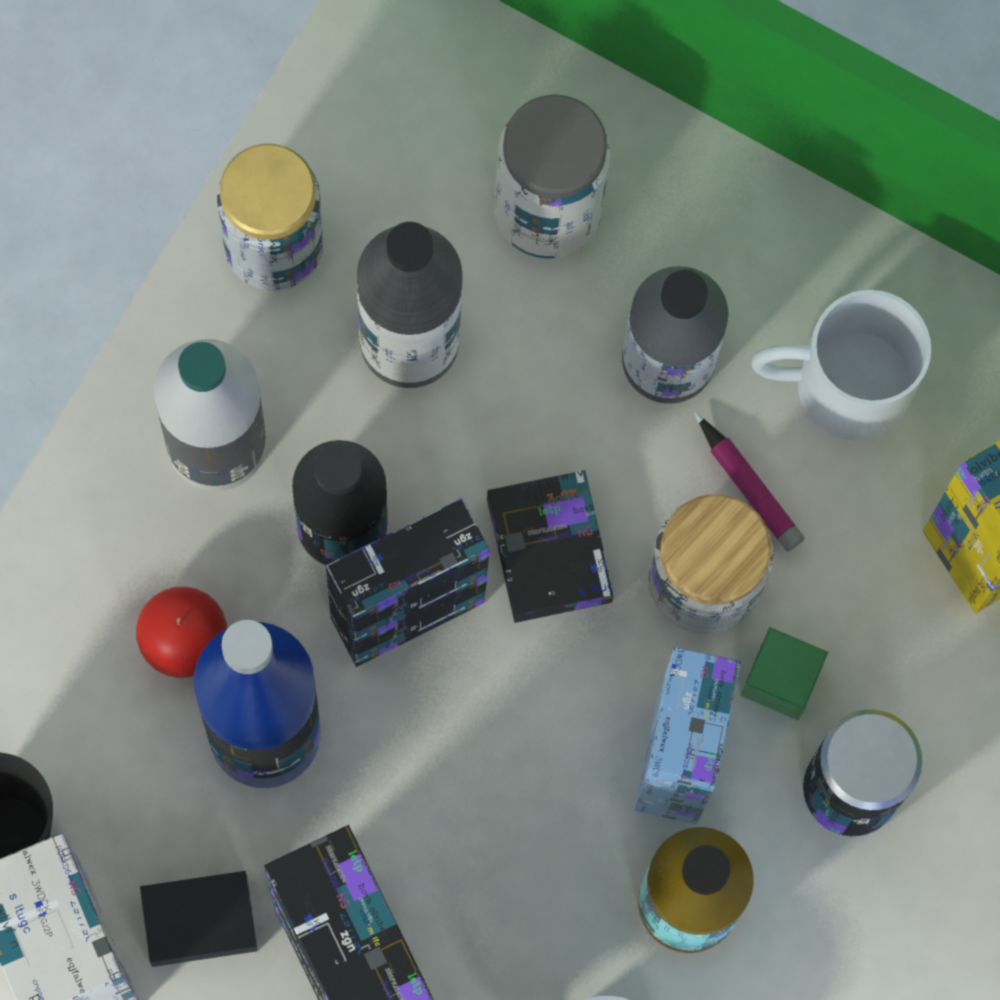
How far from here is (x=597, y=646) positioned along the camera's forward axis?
2609mm

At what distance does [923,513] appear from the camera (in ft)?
8.649

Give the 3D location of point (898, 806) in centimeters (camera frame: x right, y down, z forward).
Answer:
(26.1, 20.1, 250.1)

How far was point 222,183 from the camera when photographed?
8.356 feet

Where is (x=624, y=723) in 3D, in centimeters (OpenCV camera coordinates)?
(8.5, 15.2, 259.7)

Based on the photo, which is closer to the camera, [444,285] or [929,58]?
[444,285]

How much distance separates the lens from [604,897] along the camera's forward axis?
256.8 cm

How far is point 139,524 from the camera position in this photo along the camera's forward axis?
262.1 cm

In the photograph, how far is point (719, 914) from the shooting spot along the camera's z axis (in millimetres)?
2444

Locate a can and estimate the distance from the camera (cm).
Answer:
[862, 772], 246.9 cm

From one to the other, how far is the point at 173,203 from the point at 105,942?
1.349 metres

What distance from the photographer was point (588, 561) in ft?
8.511

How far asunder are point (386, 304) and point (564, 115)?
0.184 m

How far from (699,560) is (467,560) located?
16.8 cm

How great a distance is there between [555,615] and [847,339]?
0.283m

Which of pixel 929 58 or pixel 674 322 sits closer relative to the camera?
pixel 674 322

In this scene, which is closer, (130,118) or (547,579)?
(547,579)

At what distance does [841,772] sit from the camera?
2468 mm
